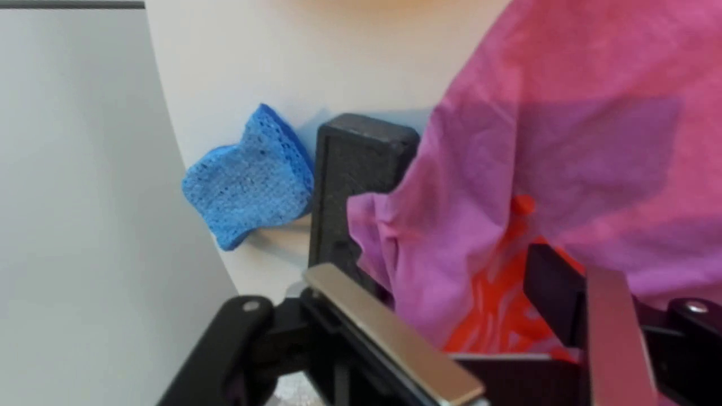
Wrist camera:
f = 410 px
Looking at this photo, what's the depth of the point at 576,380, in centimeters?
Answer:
About 8.7 centimeters
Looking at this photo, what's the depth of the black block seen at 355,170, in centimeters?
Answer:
About 21.9 centimeters
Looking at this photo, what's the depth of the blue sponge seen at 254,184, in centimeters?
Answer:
About 27.3 centimeters
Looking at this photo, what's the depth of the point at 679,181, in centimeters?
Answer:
About 16.0 centimeters
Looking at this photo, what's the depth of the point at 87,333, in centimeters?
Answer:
About 49.2 centimeters
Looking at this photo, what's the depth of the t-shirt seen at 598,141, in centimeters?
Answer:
About 16.9 centimeters
